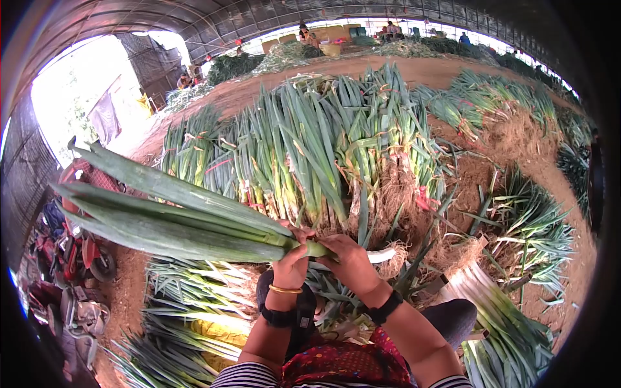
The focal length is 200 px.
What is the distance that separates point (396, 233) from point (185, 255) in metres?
0.794

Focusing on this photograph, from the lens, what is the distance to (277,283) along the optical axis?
33.2 cm

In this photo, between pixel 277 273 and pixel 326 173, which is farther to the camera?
pixel 326 173

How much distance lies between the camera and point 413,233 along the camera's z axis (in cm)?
73.3

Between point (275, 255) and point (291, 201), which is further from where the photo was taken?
point (291, 201)

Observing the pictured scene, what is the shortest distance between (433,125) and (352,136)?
1.249m

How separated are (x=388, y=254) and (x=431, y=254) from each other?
599mm

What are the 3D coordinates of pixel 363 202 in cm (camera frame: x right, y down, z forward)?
(24.8, 5.3, 78.3)

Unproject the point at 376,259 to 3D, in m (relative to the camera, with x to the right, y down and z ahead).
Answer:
(0.175, 0.166, 0.424)

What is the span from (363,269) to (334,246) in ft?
0.225

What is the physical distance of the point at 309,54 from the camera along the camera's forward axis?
503.5cm

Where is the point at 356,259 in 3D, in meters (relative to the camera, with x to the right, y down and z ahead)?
(0.092, 0.120, 0.313)

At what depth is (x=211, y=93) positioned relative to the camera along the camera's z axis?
181.74 inches

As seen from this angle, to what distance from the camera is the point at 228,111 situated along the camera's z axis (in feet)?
9.684

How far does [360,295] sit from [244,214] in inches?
9.61

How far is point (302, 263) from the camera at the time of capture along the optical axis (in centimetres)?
37.0

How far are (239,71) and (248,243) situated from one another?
619.5 cm

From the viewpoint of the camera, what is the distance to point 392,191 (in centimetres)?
74.9

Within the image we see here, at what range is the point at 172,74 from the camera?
561.4 centimetres

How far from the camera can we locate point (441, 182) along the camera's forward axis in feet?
3.349
